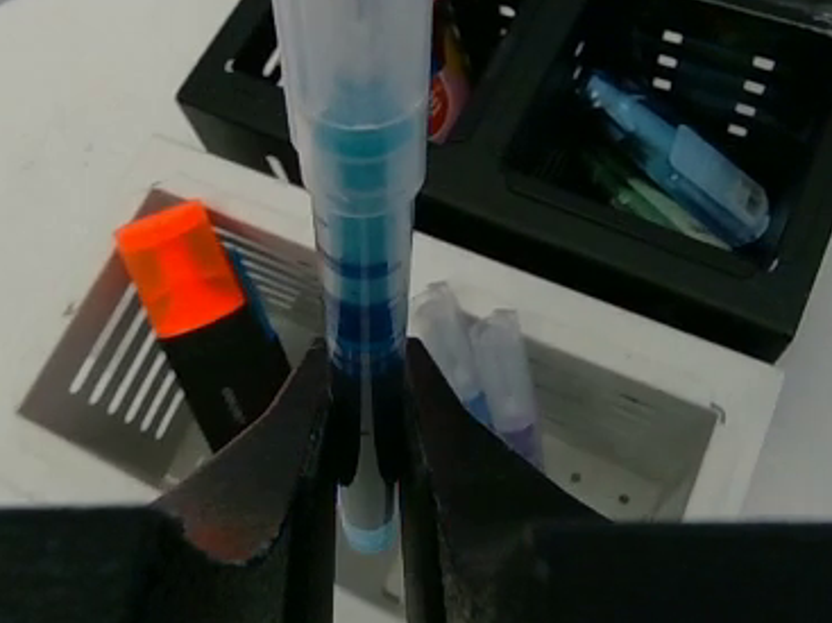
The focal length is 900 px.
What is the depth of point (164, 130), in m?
0.43
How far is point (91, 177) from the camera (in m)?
0.43
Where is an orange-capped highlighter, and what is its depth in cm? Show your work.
Pixel: (216, 338)
Edges: (161, 343), (252, 297)
Span in pixels = √((252 − 161)² + (343 − 297)²) = 102 px
True span ≈ 2.8 cm
Distance = focal length × true span / span in pixels = 900 × 2.8 / 102 = 24.7 cm
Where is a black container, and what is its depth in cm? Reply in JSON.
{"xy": [776, 66], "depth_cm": 26.8}
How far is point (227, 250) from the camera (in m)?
0.26
